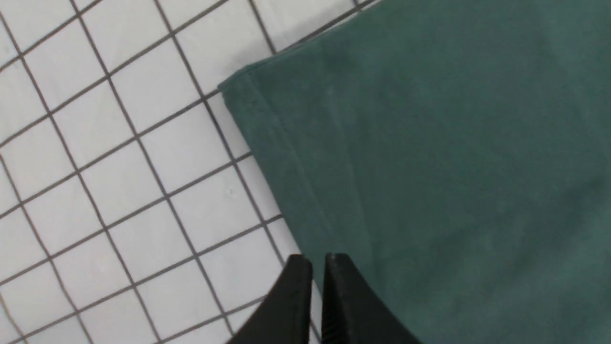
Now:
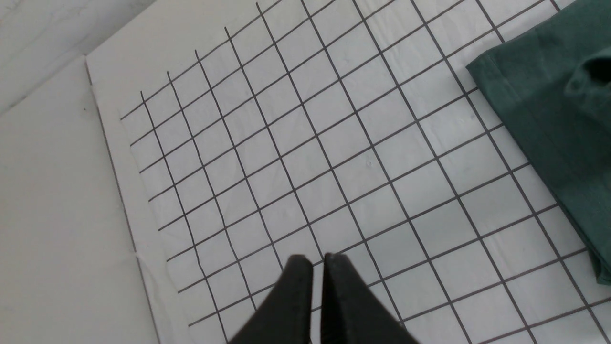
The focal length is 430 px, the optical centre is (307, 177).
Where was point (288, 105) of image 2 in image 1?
[81, 78]
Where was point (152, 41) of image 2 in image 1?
out of view
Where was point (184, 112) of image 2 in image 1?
out of view
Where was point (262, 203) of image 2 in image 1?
[55, 249]
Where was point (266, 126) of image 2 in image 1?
[47, 114]
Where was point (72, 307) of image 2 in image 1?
out of view
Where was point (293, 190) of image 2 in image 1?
[104, 230]
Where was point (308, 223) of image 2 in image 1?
[134, 286]
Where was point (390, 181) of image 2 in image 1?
[265, 224]
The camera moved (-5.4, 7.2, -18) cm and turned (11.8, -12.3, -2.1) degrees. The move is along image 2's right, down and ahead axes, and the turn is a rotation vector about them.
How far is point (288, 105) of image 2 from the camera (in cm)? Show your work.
Match in image 1: (81, 78)
Lens distortion: small
Without the rotation = (81, 78) rotated by (-11.8, 12.3, 2.1) degrees = (194, 167)
Shift in x = 194 − 288 = -94 px
Pixels from centre = 194 − 307 = -113 px
Depth = (focal length × move right − pixels from centre × move ahead) ÷ shift = (430 × (-5.4) − (-113) × (-18)) ÷ (-94) = (-2322 − 2034) ÷ (-94) = -4356 ÷ (-94) = 46.3 cm
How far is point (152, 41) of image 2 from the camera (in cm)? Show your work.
Match in image 1: out of view, so can't triangulate
Estimated depth ≈ 56.6 cm
